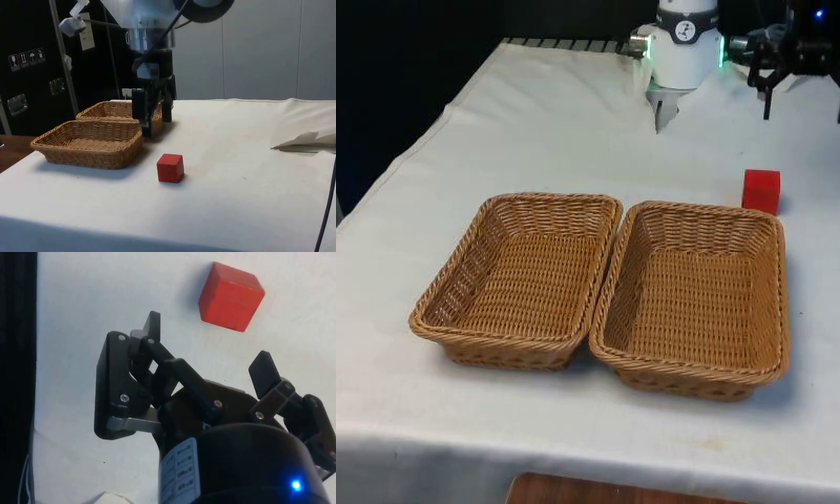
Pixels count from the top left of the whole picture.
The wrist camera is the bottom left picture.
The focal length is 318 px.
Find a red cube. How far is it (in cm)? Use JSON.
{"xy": [231, 296], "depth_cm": 32.1}
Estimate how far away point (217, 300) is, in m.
0.324
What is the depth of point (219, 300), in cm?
32.4
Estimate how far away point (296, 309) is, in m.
0.386
